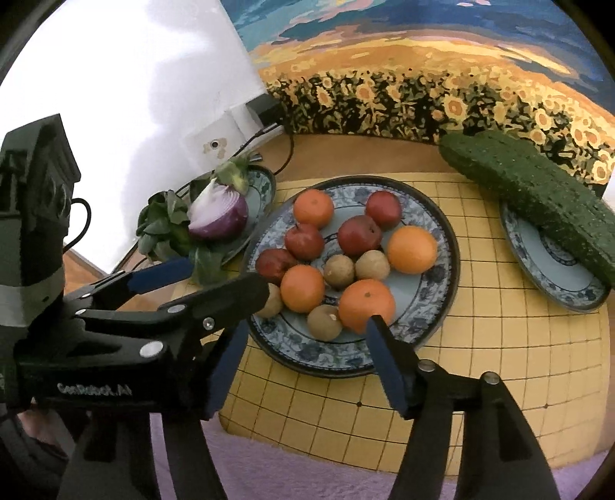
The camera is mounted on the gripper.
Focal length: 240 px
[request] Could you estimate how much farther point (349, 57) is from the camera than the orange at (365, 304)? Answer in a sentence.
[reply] Relative to the orange at (365, 304), point (349, 57) is further back by 6.5 centimetres.
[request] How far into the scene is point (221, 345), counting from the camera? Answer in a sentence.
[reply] The distance between the camera and point (221, 345) comes out to 8.4 centimetres.
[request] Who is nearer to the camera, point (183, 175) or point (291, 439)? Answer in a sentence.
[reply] The nearer to the camera, of point (183, 175) and point (291, 439), is point (291, 439).
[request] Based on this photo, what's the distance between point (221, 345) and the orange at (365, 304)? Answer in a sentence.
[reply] As the crow flies, point (221, 345) to the orange at (365, 304) is 8.2 centimetres.
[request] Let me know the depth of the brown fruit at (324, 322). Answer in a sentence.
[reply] Seen from the camera, the brown fruit at (324, 322) lies at a depth of 14.5 centimetres.
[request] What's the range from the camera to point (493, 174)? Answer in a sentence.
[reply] The distance between the camera and point (493, 174) comes out to 13.1 centimetres.
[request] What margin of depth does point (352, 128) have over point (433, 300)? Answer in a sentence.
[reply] The difference in camera distance, point (352, 128) minus point (433, 300), is 15.3 centimetres.
